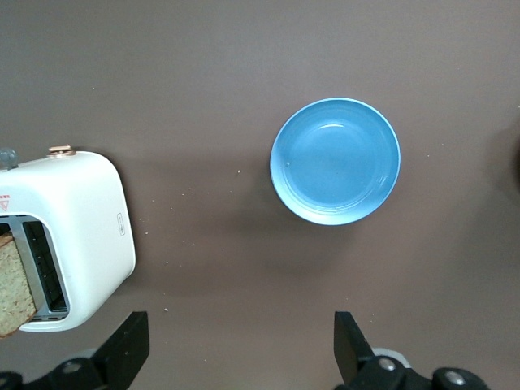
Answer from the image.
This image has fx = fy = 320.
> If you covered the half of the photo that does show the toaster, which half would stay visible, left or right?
right
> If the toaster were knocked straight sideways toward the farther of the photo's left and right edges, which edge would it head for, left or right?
right
